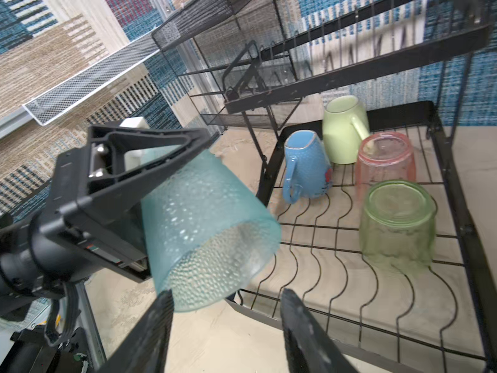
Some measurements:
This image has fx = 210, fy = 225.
Operator: Thinking about the light blue mug at (307, 181), would the racked green tumbler at (396, 233) need to go farther away from the camera or closer to the camera to end up in the same spot?
Robot: farther
Operator: Against the pale green mug at (344, 117), is the racked green tumbler at (396, 233) down or up in the picture?
Robot: down
Operator: To put the racked green tumbler at (396, 233) where the light blue mug at (307, 181) is, should it go right or left in the photo?
Robot: left
Operator: can you tell me if the translucent pink tumbler at (386, 152) is down or up from the racked green tumbler at (396, 233) in the picture?
Robot: up
Operator: Based on the image, is the light blue mug at (307, 181) less than 100 millimeters across? (yes/no)
Robot: yes
Operator: Which horizontal direction in the frame leads the light blue mug at (307, 181) to the translucent pink tumbler at (386, 152)?
Robot: right
